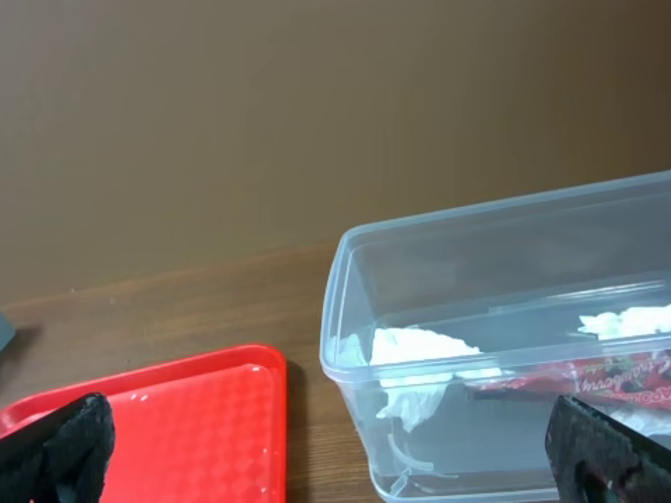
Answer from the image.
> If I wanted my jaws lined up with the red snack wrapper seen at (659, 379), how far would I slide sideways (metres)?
About 0.188 metres to the right.
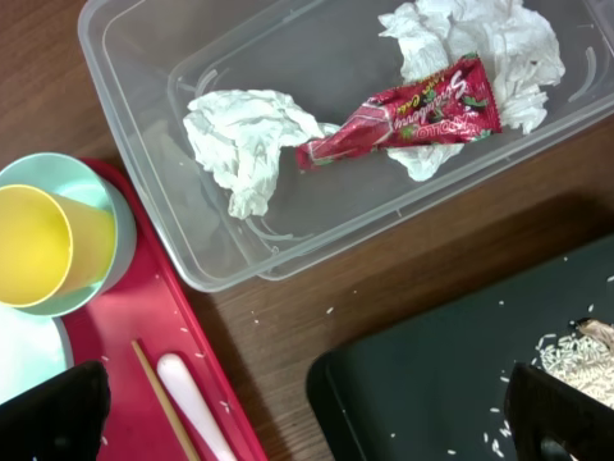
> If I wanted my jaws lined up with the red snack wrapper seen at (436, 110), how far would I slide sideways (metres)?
About 0.083 metres to the right.
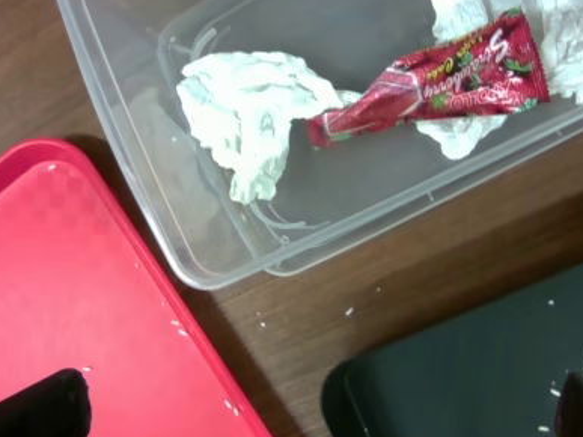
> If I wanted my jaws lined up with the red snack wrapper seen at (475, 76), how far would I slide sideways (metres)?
About 0.083 metres to the right.
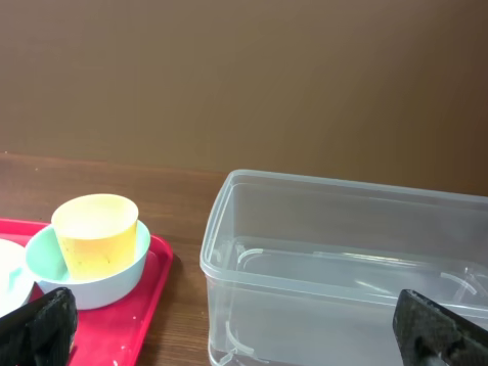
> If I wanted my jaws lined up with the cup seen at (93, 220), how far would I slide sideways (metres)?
About 0.137 metres to the left.
